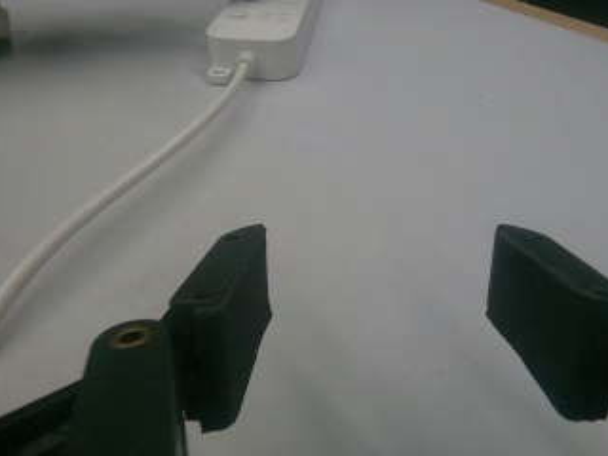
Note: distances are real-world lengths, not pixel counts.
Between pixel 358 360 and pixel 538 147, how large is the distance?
0.186 m

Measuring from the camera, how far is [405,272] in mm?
185

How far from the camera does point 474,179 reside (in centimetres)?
22.9

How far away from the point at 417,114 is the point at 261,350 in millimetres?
194

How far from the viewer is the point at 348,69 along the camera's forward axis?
12.79 inches

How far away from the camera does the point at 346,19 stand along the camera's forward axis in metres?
0.396

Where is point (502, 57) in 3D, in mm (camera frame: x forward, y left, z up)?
(336, -168, 144)

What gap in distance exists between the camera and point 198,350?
7.0cm

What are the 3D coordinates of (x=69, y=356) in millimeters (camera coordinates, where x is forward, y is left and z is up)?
(163, 89, -49)

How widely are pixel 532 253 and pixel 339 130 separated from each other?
0.197 meters

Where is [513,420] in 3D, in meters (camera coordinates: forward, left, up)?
(0.138, -0.073, -0.068)

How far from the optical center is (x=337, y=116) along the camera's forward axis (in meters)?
0.277

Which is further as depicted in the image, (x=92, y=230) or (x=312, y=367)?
(x=92, y=230)

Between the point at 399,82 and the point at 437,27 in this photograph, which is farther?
the point at 437,27

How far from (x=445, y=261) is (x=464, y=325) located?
0.034 metres

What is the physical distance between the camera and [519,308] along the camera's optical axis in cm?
8.7

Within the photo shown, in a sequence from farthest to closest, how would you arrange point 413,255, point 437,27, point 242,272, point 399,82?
point 437,27
point 399,82
point 413,255
point 242,272

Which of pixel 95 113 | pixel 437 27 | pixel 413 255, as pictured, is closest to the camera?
pixel 413 255

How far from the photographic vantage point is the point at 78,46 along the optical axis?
361mm

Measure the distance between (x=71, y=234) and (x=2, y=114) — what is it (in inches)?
6.23

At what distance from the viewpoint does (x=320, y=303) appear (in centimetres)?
17.6

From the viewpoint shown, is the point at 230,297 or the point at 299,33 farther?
the point at 299,33

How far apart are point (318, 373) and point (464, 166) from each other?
0.499 ft
